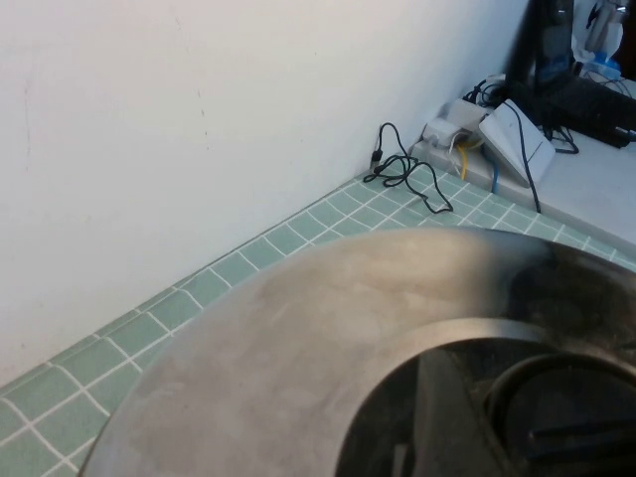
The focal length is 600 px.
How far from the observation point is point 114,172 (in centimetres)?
45.6

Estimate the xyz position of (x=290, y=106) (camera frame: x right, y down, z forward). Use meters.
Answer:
(-0.025, -0.149, 0.638)

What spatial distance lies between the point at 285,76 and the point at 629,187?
0.851m

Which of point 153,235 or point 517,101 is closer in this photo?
point 153,235

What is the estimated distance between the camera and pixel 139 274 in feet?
1.799

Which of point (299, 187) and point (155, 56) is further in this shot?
point (299, 187)

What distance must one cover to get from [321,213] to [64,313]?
1.392 feet

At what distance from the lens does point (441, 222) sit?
0.921 m

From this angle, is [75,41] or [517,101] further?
[517,101]

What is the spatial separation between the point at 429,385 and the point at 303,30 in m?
0.547

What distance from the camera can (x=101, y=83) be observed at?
1.339 ft

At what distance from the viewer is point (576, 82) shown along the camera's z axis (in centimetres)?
154.1

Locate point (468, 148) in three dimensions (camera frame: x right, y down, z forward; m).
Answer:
(0.289, -0.184, 1.130)

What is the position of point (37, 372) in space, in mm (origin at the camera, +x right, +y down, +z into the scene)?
(-227, 103, 495)

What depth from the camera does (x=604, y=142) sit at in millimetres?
1333

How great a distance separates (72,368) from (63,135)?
0.213 m

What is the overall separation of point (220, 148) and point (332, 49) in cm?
18.7

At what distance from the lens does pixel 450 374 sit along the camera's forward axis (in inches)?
3.94

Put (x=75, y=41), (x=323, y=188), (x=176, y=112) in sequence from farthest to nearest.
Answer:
(x=323, y=188)
(x=176, y=112)
(x=75, y=41)

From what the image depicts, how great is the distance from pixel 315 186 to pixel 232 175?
0.672 feet

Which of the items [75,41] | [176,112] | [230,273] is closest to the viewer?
[75,41]

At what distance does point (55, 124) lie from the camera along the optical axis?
39.5 centimetres

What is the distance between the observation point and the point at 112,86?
0.417 meters
